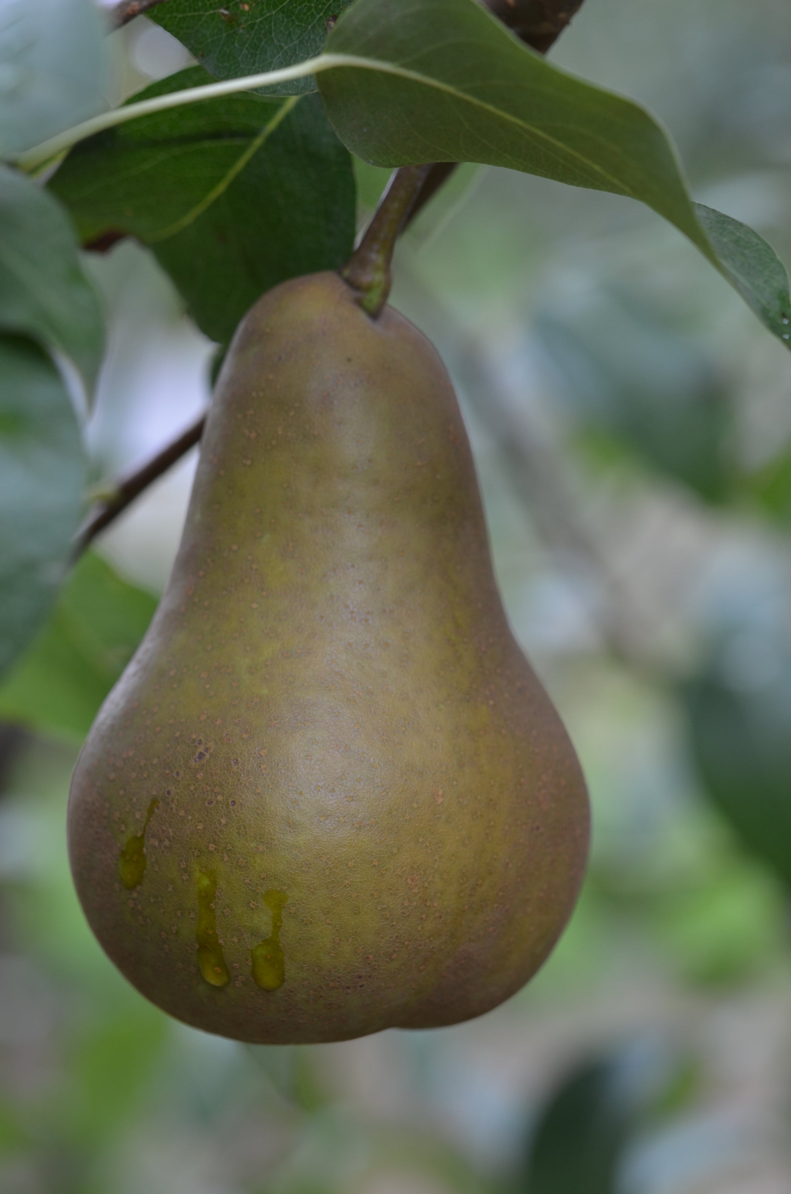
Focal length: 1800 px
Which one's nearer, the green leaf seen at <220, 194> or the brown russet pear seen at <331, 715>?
The brown russet pear
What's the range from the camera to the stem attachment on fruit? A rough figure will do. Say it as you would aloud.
Ten inches
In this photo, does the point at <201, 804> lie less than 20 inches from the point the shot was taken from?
Yes
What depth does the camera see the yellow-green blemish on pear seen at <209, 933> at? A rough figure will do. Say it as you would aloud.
Nine inches
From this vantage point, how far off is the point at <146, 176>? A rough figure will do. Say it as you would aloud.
Eleven inches
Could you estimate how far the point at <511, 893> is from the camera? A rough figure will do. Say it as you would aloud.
Nine inches
